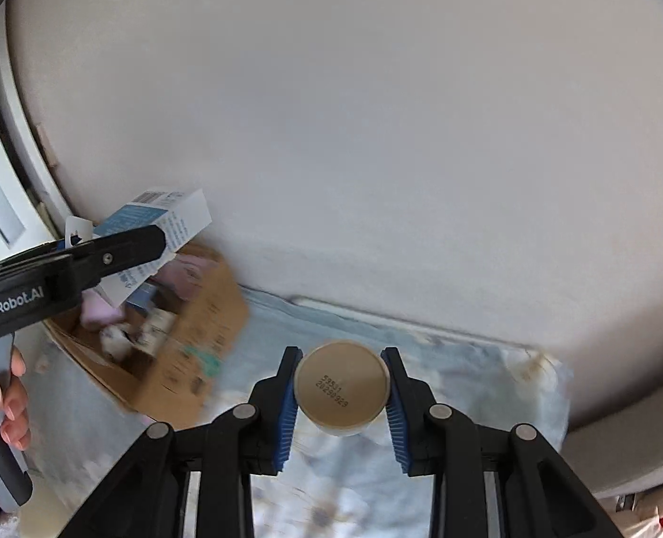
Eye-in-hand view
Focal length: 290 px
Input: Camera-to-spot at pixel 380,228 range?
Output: 8.2 in
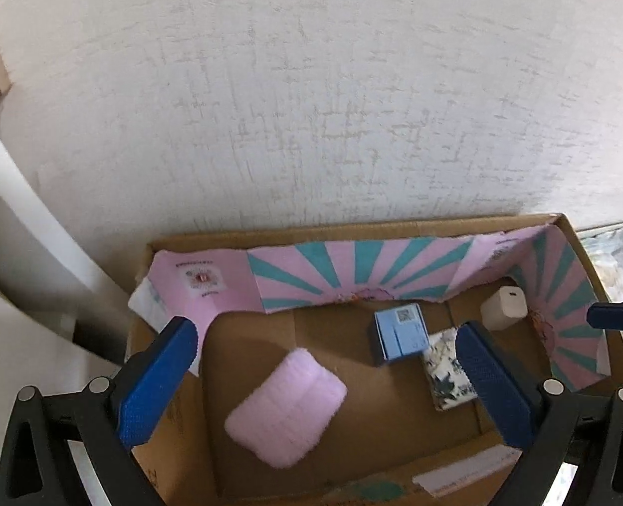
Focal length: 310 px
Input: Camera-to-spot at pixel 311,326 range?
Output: 10.2 in
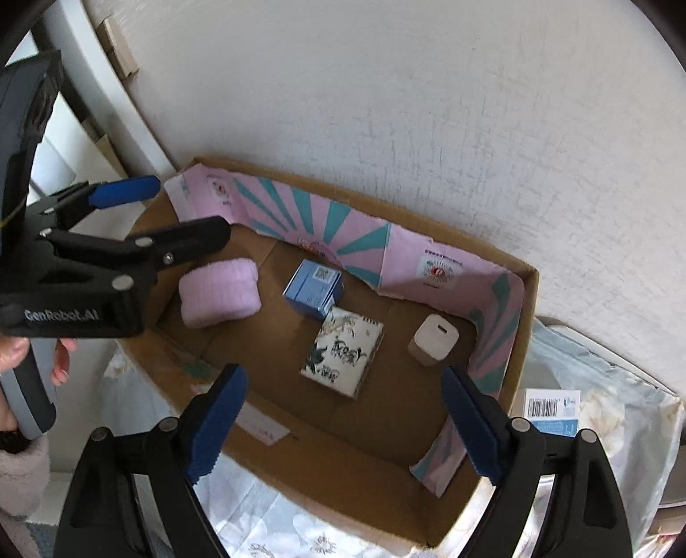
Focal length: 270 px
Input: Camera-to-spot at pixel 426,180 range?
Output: 6.0 in
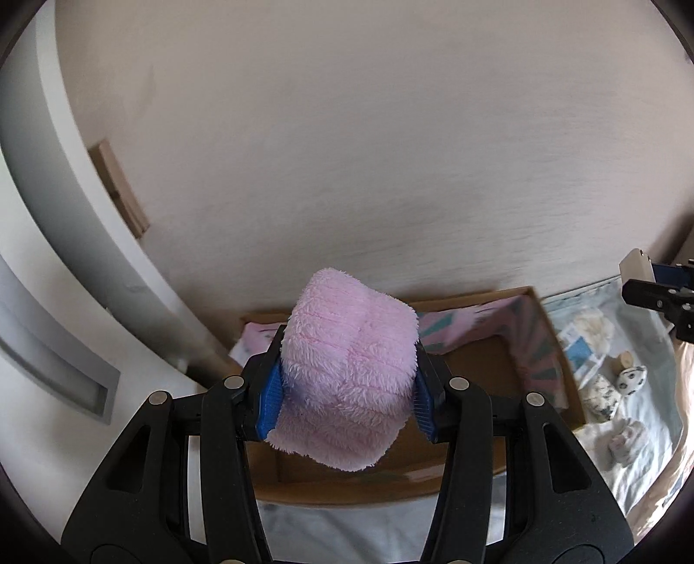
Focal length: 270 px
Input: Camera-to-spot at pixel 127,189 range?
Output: 5.8 in
